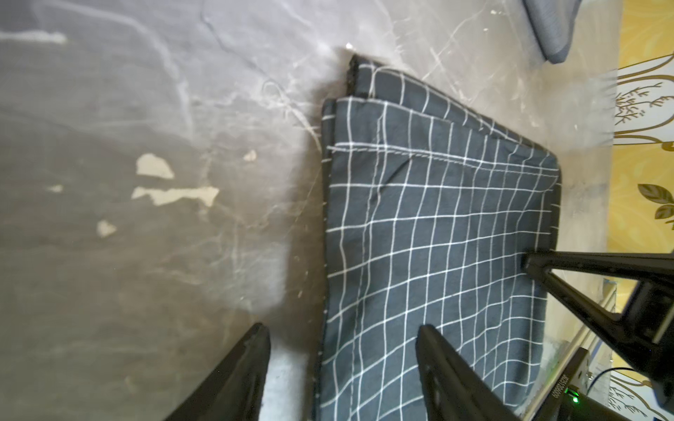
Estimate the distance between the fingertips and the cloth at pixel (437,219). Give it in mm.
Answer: 84 millimeters
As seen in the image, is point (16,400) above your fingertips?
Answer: no
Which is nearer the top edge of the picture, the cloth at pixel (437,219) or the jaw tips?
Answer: the cloth at pixel (437,219)
